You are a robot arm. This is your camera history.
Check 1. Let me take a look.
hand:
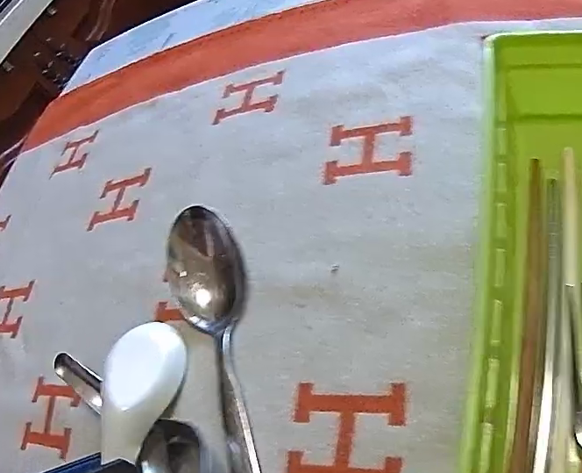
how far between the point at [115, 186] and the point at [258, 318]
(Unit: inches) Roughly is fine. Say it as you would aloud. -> seven inches
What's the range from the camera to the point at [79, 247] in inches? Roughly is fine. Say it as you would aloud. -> fourteen inches
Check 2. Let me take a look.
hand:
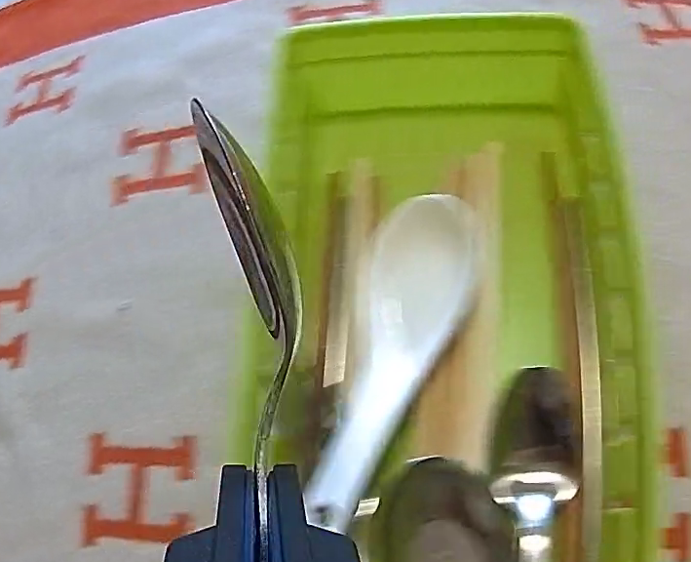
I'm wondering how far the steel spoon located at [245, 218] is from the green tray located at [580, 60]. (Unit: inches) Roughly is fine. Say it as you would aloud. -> six inches
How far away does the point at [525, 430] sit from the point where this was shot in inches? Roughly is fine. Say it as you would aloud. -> seven inches
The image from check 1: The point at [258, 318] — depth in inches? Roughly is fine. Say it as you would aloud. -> ten inches
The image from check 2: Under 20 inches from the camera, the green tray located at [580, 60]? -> yes
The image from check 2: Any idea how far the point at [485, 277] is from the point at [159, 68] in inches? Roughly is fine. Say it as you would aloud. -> eight inches
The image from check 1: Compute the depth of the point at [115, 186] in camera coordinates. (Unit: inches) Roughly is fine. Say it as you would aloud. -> fifteen inches
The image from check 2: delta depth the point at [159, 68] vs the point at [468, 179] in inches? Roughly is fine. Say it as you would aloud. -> three inches
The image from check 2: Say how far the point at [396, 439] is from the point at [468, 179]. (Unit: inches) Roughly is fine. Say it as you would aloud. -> four inches
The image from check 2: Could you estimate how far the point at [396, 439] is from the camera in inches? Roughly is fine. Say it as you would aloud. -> eight inches
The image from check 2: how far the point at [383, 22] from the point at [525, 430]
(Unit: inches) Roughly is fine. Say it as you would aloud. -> six inches
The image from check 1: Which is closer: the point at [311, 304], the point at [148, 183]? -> the point at [311, 304]
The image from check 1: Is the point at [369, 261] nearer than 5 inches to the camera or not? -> no
